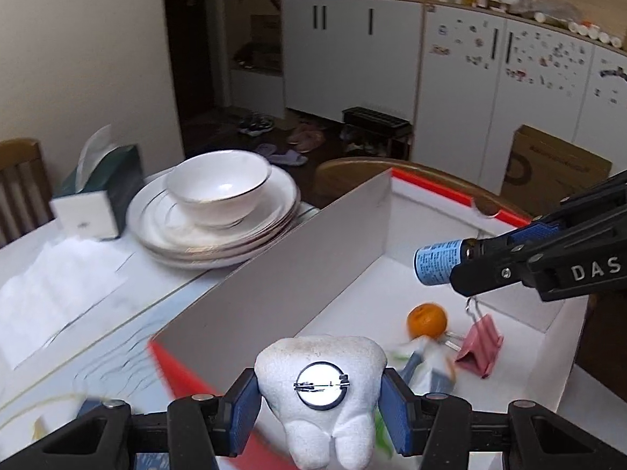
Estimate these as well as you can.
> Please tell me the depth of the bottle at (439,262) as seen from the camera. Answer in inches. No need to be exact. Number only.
9
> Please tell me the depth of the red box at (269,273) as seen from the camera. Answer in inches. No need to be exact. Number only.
12
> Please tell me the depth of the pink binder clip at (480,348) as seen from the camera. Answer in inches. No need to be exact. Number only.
13
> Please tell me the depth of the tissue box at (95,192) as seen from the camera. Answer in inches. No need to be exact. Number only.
17
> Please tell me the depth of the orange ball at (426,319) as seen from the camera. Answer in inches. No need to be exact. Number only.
13
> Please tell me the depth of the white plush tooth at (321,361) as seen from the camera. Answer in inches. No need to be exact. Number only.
5
